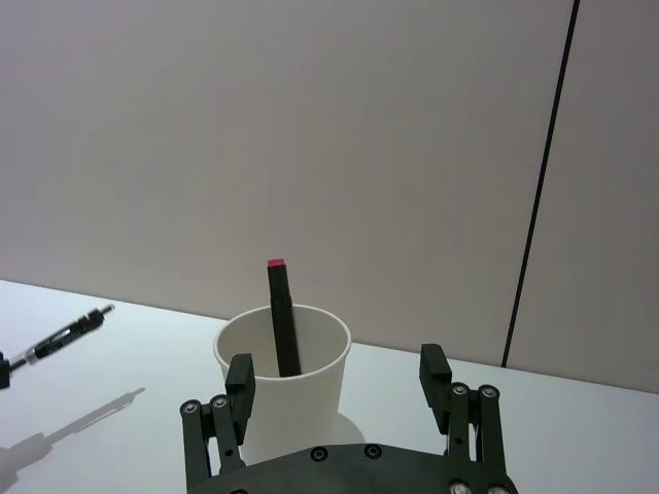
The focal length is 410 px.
What distance separates the cup at (293, 402) from the camera? Answer in a sentence. -> The estimated depth of the cup at (293, 402) from the camera is 0.228 metres.
Calculate the distance from the cup at (293, 402) to pixel (221, 132). Answer in a sentence. -> distance from the cup at (293, 402) to pixel (221, 132) is roughly 0.290 metres
From this vantage point, how far off is pixel (36, 139)? Answer in a sentence. -> Pixel (36, 139) appears at a camera distance of 0.486 metres.
Is pixel (544, 184) more distant from the camera than 0.54 metres? Yes or no? -> no
Can you tell me which is farther away, pixel (232, 310) or pixel (261, 159)? Answer in a sentence. -> Comparing how far pixel (232, 310) and pixel (261, 159) are from the camera, the farther is pixel (232, 310).
For this photo, is pixel (602, 353) or pixel (297, 478) closer to the camera? Answer in a sentence. -> Between pixel (602, 353) and pixel (297, 478), the lens is nearest to pixel (297, 478).
